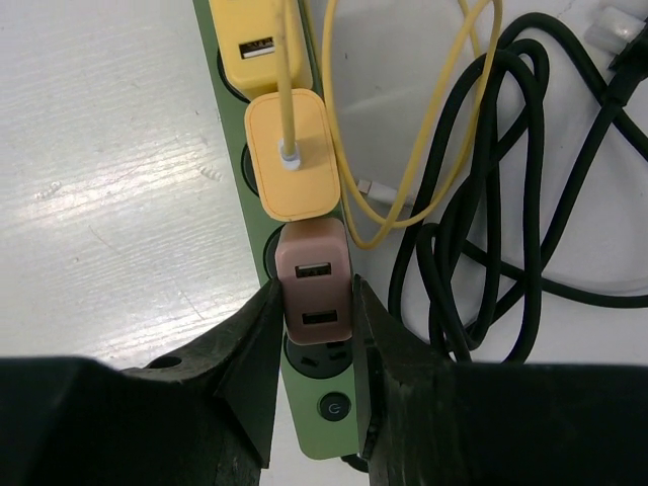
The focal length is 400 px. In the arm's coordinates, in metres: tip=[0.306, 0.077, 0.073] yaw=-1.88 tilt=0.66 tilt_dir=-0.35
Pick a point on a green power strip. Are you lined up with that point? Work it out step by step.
Green power strip: at (325, 439)
Spot straight below the gripper: (318, 290)
Error right in the image ≈ 0.002 m
Error up in the image ≈ -0.096 m
Image right, in the arm's axes = (cos(yaw), sin(yaw)) = (cos(-1.88), sin(-1.88)) = (-0.304, -0.953)
Image up, in the arm's axes = (-sin(yaw), cos(yaw)) = (0.953, -0.304)
Move = error right × image right + error up × image up = 0.002 × (-0.304, -0.953) + (-0.096) × (0.953, -0.304) = (-0.092, 0.027) m
New position = tip + move = (0.306, 0.077) + (-0.092, 0.027) = (0.214, 0.104) m
Distance to move = √((-0.092)² + 0.027²) = 0.096 m
Lined up (within 0.02 m)? 0.096 ≥ 0.02, so no
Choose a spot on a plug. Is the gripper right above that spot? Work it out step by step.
Plug: at (311, 257)
Spot straight below the gripper: (318, 290)
Error right in the image ≈ -0.002 m
Error up in the image ≈ 0.015 m
Image right, in the arm's axes = (cos(yaw), sin(yaw)) = (cos(-1.88), sin(-1.88)) = (-0.304, -0.953)
Image up, in the arm's axes = (-sin(yaw), cos(yaw)) = (0.953, -0.304)
Move = error right × image right + error up × image up = -0.002 × (-0.304, -0.953) + 0.015 × (0.953, -0.304) = (0.015, -0.003) m
New position = tip + move = (0.306, 0.077) + (0.015, -0.003) = (0.321, 0.074) m
Distance to move = √(0.015² + (-0.003)²) = 0.015 m
Lined up (within 0.02 m)? 0.015 < 0.02, so yes
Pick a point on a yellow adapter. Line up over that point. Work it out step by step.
Yellow adapter: at (302, 192)
Spot straight below the gripper: (318, 290)
Error right in the image ≈ -0.005 m
Error up in the image ≈ 0.037 m
Image right, in the arm's axes = (cos(yaw), sin(yaw)) = (cos(-1.88), sin(-1.88)) = (-0.304, -0.953)
Image up, in the arm's axes = (-sin(yaw), cos(yaw)) = (0.953, -0.304)
Move = error right × image right + error up × image up = -0.005 × (-0.304, -0.953) + 0.037 × (0.953, -0.304) = (0.037, -0.006) m
New position = tip + move = (0.306, 0.077) + (0.037, -0.006) = (0.343, 0.071) m
Distance to move = √(0.037² + (-0.006)²) = 0.037 m
Lined up before the move (within 0.02 m)? 0.037 ≥ 0.02, so no
